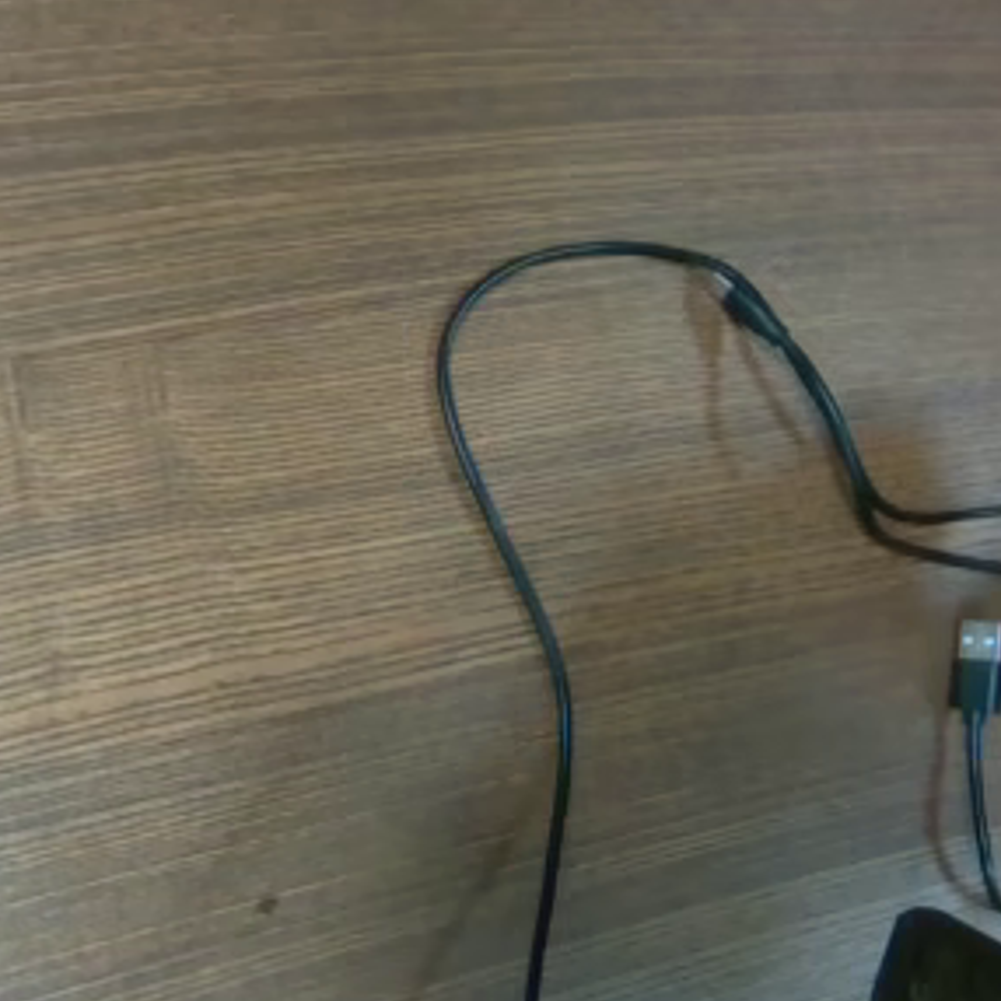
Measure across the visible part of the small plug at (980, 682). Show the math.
Physical size ≈ 3.1 cm
Opposite edges: (980, 621), (980, 719)
Size in the image = 719 - 621 = 98 px
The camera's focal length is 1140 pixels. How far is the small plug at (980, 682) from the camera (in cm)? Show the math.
Depth = focal length · physical size / size in the image = 1140 · 3.1 / 98 = 36.1 cm
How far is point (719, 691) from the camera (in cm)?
33.4
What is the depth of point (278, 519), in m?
0.305
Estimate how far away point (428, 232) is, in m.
0.325
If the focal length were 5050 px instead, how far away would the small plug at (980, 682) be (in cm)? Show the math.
Depth = focal length · physical size / size in the image = 5050 · 3.1 / 98 = 159.7 cm
